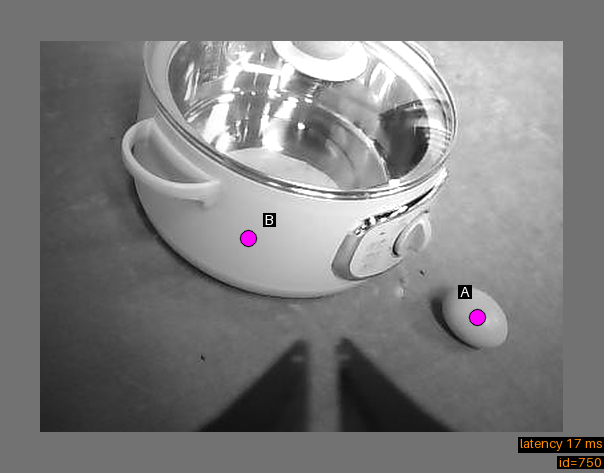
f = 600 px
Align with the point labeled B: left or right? Left.
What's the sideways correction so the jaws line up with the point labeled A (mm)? Right 123 mm.
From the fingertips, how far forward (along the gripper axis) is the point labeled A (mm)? 315 mm.
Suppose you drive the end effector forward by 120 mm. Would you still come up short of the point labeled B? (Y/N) Y.
